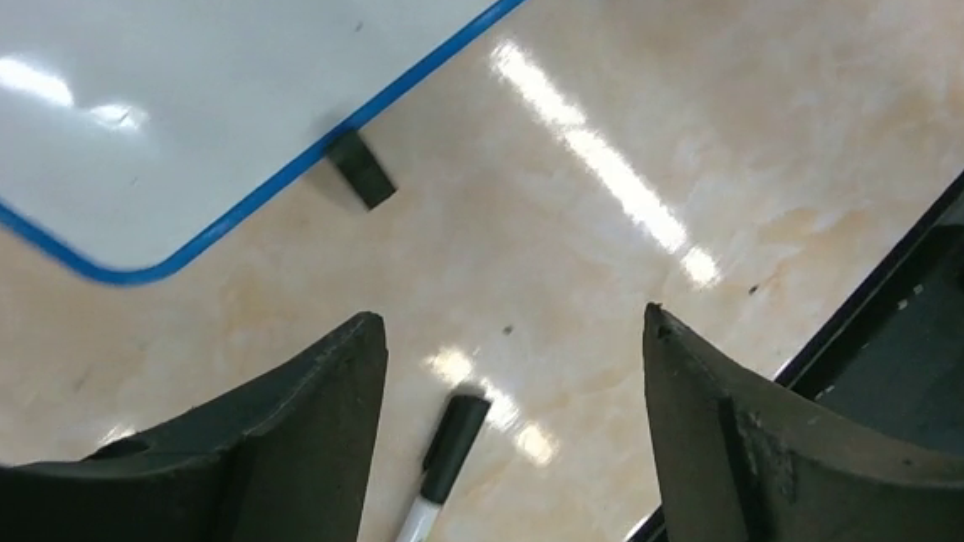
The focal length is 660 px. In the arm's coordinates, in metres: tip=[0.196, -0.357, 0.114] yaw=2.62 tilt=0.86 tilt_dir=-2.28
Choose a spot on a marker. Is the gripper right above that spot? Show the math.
Marker: pixel (416, 536)
Spot straight below the gripper: (457, 285)
Gap right in the picture: about -0.016 m
Gap up in the picture: about -0.096 m
Picture right, in the arm's axes = (cos(yaw), sin(yaw)) = (cos(2.62), sin(2.62)) = (-0.867, 0.498)
Picture up, in the arm's axes = (-sin(yaw), cos(yaw)) = (-0.498, -0.867)
Move = gap right * picture right + gap up * picture up = -0.016 * (-0.867, 0.498) + (-0.096) * (-0.498, -0.867) = (0.062, 0.075) m
Goal = tip + move = (0.196, -0.357) + (0.062, 0.075) = (0.258, -0.282) m
Length of the move = sqrt(0.062^2 + 0.075^2) = 0.097 m
Lined up (within 0.02 m)? 0.097 >= 0.02, so no
